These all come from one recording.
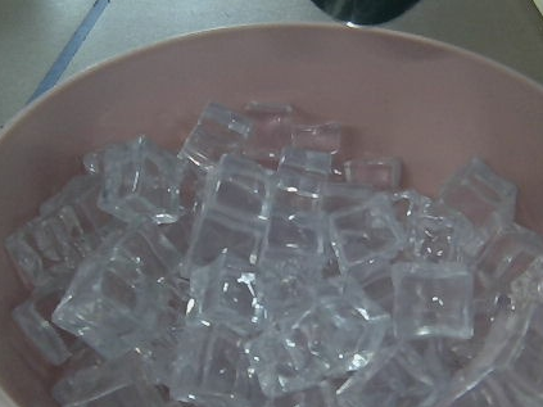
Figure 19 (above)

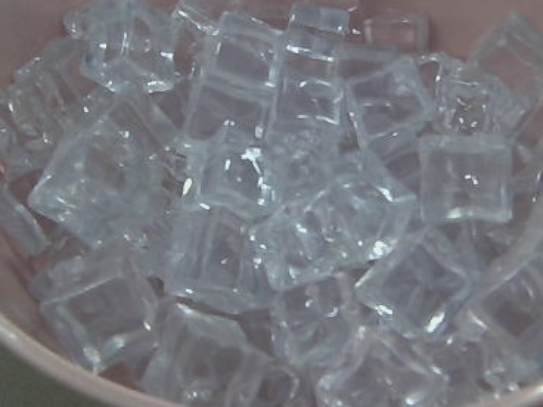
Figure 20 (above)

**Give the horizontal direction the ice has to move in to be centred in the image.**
left

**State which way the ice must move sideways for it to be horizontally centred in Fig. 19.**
left

